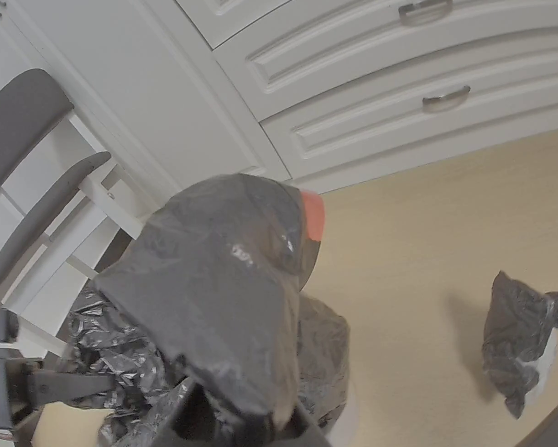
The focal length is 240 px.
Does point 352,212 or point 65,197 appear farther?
point 352,212

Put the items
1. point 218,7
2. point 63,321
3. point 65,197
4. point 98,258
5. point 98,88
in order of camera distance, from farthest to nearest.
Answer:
point 98,258 > point 63,321 > point 98,88 > point 218,7 > point 65,197

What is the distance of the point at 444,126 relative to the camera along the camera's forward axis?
46.1 cm

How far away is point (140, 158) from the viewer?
2.048 ft

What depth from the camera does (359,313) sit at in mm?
401

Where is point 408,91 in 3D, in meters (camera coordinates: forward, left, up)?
(0.425, -0.271, 0.263)

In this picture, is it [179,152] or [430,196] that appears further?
[179,152]

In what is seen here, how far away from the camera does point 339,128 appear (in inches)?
19.99

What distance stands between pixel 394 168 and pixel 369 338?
410 millimetres

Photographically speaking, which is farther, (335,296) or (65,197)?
(335,296)

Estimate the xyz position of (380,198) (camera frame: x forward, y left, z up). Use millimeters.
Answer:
(557, -243, 59)

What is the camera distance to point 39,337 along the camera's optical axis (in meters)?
0.295

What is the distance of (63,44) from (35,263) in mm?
554

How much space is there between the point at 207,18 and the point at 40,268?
554 millimetres

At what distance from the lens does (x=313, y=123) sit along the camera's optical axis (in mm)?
511

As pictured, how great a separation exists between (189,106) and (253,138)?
17.3 centimetres

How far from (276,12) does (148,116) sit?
1.296ft

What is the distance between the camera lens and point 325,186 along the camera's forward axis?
649 mm

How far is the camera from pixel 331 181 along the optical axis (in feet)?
2.074

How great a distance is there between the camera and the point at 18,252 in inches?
8.94

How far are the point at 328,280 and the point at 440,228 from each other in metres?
0.245

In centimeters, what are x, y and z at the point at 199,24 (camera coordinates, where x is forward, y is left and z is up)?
(36.0, 13.8, 39.1)

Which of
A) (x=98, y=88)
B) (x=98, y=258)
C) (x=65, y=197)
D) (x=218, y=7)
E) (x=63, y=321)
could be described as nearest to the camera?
(x=65, y=197)
